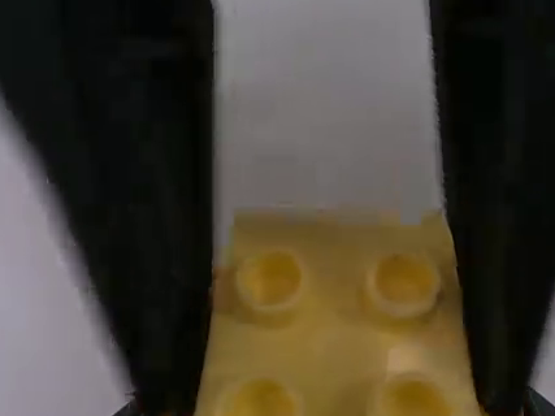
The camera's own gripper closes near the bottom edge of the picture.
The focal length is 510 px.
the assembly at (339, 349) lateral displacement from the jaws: 1 millimeter to the right.
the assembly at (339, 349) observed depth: 63 millimeters.
